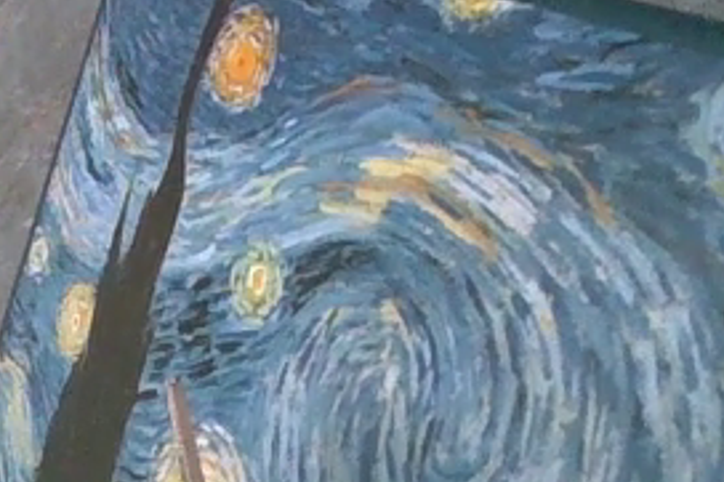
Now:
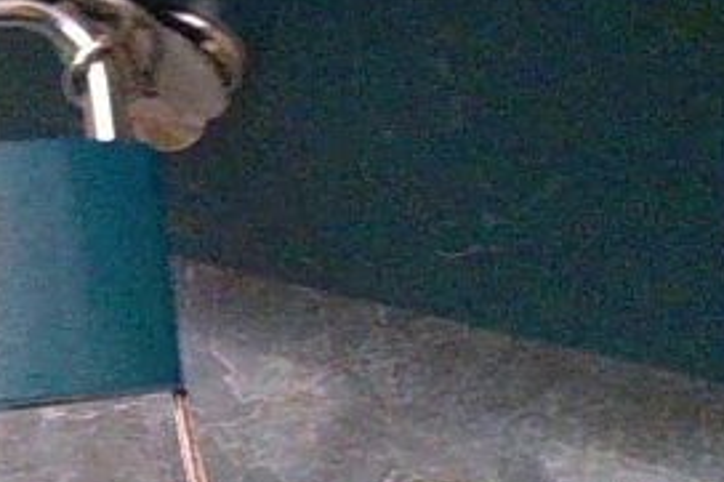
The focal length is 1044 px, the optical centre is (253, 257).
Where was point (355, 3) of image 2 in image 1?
out of view
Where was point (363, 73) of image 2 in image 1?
out of view
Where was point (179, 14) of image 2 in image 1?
out of view
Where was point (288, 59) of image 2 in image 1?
out of view
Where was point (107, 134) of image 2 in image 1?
out of view
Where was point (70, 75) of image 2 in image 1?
out of view
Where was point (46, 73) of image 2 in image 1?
out of view
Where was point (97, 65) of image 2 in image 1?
out of view
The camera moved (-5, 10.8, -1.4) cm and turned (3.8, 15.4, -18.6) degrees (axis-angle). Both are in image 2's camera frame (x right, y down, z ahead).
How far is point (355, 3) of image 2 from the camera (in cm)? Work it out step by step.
In image 1: out of view, so can't triangulate
Depth by eye ~ 9.1 cm
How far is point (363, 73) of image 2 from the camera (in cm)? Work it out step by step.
In image 1: out of view, so can't triangulate
Depth by eye ~ 9.9 cm
